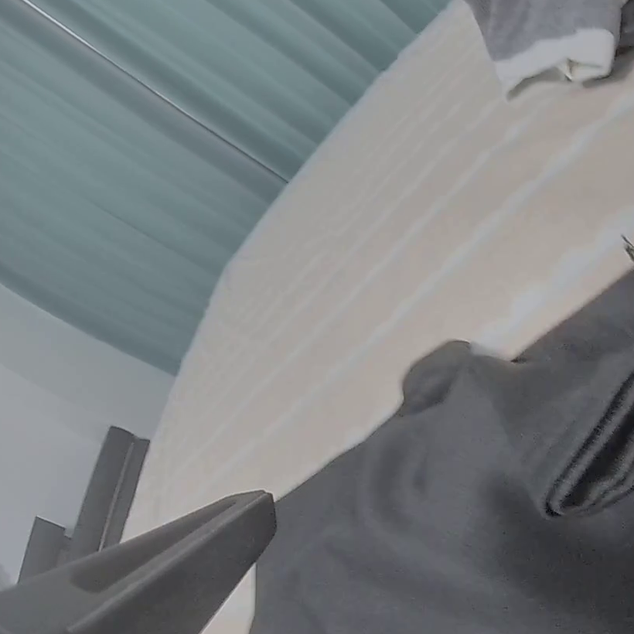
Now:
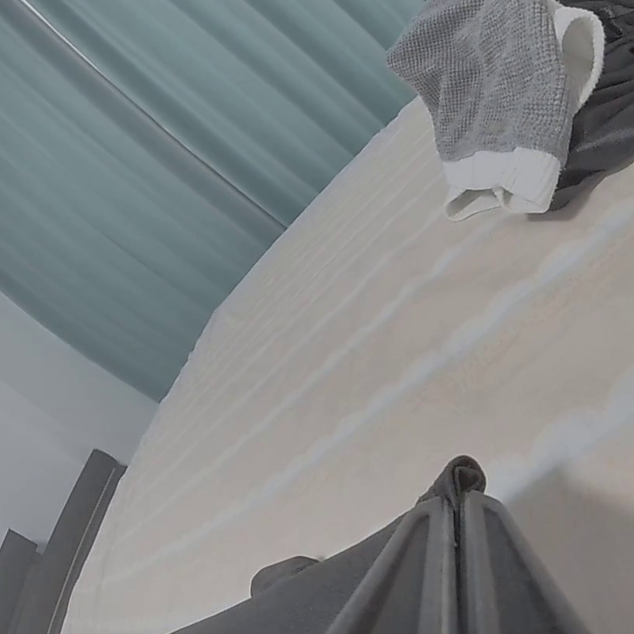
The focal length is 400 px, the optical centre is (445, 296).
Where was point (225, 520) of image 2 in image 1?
[325, 386]
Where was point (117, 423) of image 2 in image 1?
[131, 398]
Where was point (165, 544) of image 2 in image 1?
[243, 447]
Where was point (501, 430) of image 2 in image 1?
[611, 199]
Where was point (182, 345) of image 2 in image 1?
[190, 313]
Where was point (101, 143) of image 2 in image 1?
[96, 116]
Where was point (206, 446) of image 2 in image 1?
[271, 354]
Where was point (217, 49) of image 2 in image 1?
[210, 11]
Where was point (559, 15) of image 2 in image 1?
out of view
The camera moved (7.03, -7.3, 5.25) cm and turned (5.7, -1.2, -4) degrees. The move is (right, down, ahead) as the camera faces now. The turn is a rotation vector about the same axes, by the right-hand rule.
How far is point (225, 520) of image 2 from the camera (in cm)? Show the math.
Match in image 1: (325, 386)
Lens distortion: too large to triangulate
Estimated depth ~ 25.9 cm
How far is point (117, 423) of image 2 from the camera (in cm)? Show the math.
Match in image 1: (131, 398)
Lens distortion: too large to triangulate
Estimated depth ~ 191.2 cm
